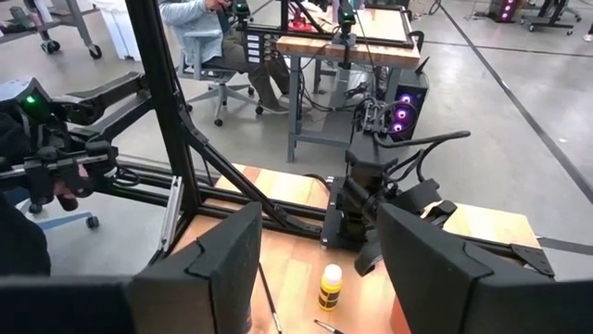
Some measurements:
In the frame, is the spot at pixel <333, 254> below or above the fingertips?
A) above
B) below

B

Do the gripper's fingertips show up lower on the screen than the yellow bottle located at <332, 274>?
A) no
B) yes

A

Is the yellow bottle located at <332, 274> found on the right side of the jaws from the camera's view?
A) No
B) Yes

B

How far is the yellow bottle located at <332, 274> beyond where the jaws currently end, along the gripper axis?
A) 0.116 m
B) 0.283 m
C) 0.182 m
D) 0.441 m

B

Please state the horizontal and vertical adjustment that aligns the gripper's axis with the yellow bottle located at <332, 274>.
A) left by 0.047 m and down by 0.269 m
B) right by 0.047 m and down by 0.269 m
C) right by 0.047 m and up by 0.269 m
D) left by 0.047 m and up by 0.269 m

B

